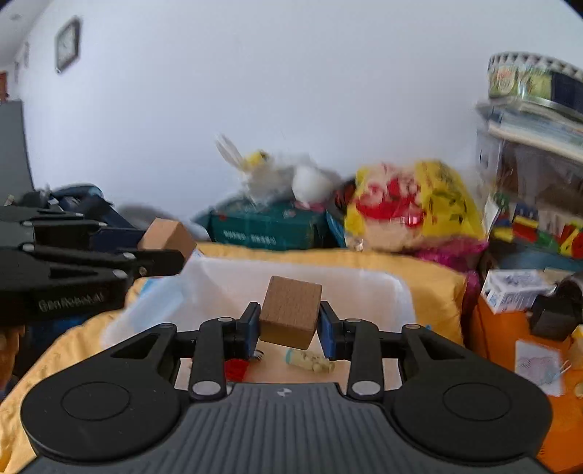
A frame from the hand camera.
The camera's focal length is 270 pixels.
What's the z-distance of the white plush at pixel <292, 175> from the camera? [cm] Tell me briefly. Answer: 60.6 centimetres.
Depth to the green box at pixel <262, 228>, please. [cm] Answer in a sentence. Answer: It's roughly 57.7 centimetres from the lens.
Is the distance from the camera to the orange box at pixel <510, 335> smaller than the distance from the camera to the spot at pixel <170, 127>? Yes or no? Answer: yes
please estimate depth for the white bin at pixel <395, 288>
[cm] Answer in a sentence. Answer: The depth is 25.4 centimetres.
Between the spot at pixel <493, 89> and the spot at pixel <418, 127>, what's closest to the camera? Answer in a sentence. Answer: The spot at pixel <493, 89> sits closer.
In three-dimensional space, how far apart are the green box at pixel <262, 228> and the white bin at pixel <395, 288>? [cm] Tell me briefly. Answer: Close to 37.0 centimetres.
